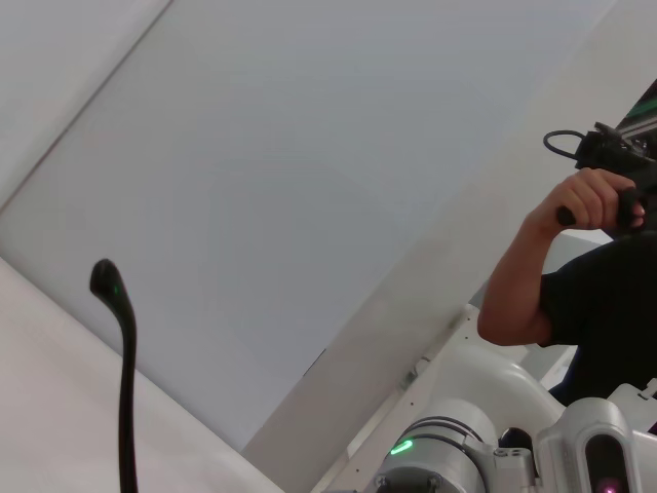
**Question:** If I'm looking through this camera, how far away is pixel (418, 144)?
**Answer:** 66.5 centimeters

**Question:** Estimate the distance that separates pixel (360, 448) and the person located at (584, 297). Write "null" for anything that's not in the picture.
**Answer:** 67.4 centimeters

